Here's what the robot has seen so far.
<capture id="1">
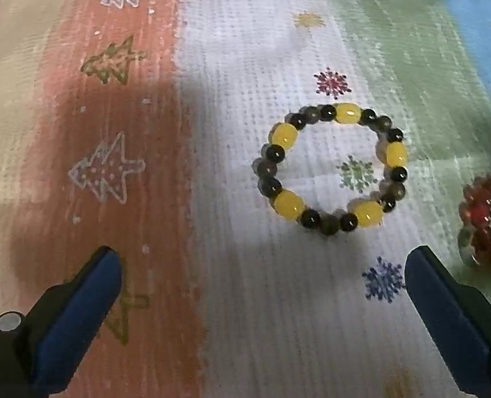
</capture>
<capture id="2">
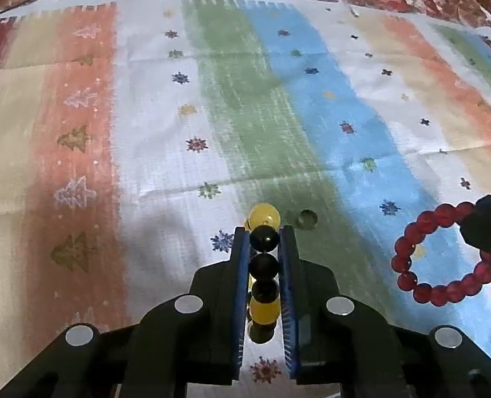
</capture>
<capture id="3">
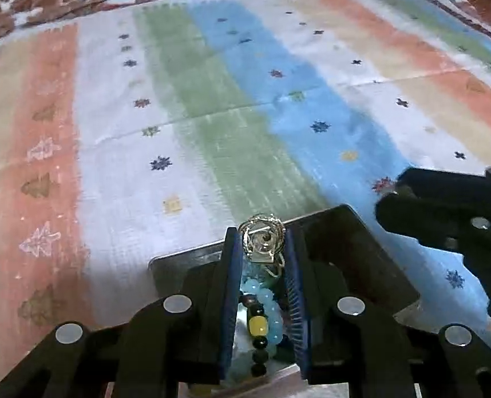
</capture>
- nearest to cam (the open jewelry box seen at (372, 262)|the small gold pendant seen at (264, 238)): small gold pendant
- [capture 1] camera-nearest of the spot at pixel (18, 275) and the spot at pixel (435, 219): spot at pixel (18, 275)
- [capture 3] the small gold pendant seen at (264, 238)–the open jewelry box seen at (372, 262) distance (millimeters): 126
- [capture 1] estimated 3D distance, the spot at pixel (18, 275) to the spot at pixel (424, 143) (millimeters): 235
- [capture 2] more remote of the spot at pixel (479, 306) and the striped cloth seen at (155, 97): striped cloth seen at (155, 97)
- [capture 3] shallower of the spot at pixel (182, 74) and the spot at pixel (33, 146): spot at pixel (33, 146)
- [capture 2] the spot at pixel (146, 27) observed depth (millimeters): 485
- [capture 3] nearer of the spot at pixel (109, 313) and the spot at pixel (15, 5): spot at pixel (109, 313)
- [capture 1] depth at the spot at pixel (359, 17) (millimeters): 223
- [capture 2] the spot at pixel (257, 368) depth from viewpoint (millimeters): 252
